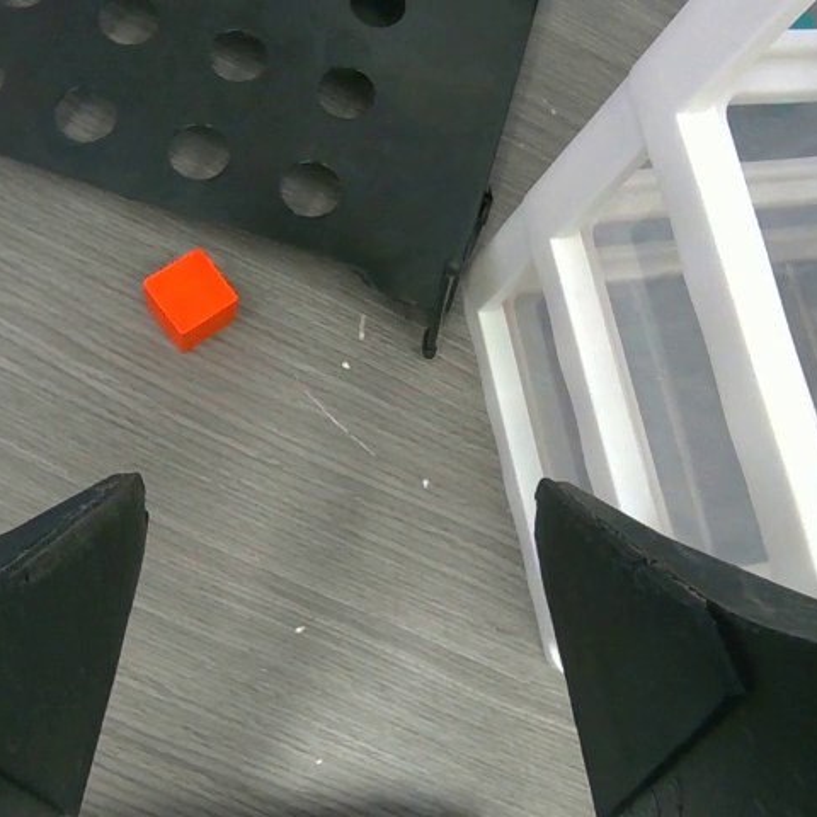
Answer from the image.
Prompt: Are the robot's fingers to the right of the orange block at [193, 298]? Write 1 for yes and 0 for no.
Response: 1

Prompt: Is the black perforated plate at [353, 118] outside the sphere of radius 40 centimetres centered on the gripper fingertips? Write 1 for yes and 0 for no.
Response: 0

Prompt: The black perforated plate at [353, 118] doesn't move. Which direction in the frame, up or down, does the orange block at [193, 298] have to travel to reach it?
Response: up

